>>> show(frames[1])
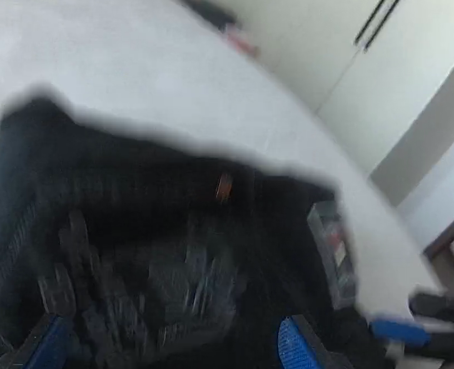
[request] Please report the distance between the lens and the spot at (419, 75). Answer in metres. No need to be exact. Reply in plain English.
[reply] Maybe 1.16 m.
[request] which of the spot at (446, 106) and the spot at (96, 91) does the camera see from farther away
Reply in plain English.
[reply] That's the spot at (446, 106).
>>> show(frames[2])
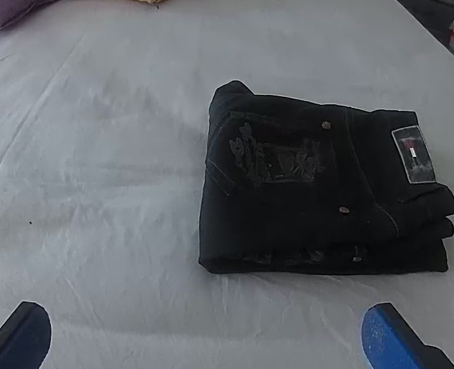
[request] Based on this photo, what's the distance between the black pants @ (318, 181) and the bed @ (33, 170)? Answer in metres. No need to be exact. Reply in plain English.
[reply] About 0.30 m, straight-line.
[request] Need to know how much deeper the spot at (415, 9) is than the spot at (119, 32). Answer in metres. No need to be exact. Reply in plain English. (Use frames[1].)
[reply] Depth difference is 0.60 m.
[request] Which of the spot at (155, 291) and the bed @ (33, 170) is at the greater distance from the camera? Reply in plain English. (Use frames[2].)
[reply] The bed @ (33, 170) is more distant.
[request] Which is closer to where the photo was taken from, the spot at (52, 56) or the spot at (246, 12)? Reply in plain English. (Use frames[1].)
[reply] The closer one is the spot at (52, 56).
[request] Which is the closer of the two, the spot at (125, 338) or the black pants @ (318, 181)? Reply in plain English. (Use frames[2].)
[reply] The spot at (125, 338) sits closer.
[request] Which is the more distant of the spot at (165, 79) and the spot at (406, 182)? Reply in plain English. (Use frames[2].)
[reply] The spot at (165, 79), it's more distant.
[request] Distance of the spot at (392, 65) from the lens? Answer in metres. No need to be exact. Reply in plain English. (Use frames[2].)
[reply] Roughly 0.66 m from the viewpoint.
